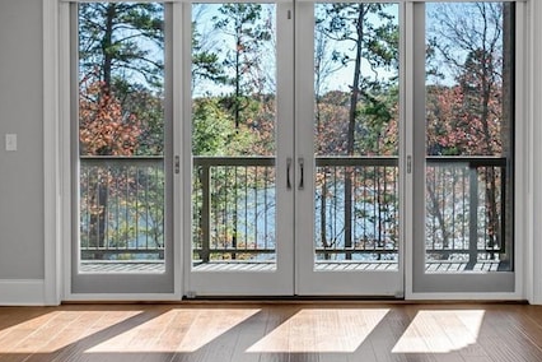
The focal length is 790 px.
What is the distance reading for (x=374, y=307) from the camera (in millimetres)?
5347

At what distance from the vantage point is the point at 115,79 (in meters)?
5.53

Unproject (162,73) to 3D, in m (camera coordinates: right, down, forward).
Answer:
(-0.76, -0.75, 5.52)

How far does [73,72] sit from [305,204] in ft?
6.15

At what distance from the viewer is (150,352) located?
431 centimetres

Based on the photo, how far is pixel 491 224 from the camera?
5.51 metres

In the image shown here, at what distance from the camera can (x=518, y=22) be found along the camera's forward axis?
5.39 metres

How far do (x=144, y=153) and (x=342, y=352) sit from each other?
2.11 m

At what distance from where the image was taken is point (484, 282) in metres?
5.53

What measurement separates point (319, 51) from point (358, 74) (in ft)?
1.03

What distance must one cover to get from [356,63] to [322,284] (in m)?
1.58

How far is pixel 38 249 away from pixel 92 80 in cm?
122

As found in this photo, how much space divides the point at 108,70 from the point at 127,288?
1534 millimetres

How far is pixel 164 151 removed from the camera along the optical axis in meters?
5.54

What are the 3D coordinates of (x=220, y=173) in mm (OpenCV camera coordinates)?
(-354, -50, 5561)

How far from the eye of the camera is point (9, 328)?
4872mm

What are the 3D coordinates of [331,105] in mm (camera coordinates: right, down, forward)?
(426, -533, 5520)

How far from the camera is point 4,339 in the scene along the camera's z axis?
461 cm
